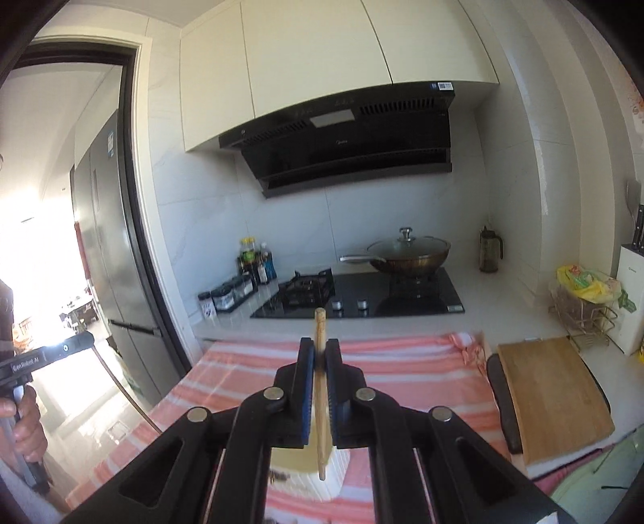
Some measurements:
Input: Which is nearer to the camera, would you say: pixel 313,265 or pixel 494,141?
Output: Pixel 494,141.
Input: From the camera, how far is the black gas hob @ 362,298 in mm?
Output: ~889 mm.
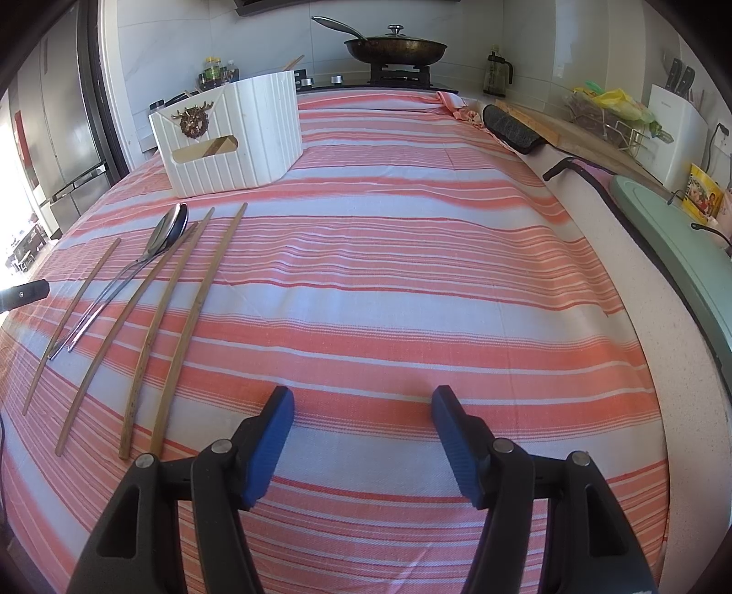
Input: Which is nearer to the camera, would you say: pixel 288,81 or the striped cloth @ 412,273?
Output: The striped cloth @ 412,273.
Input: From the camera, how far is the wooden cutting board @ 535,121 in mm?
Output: ~241 mm.
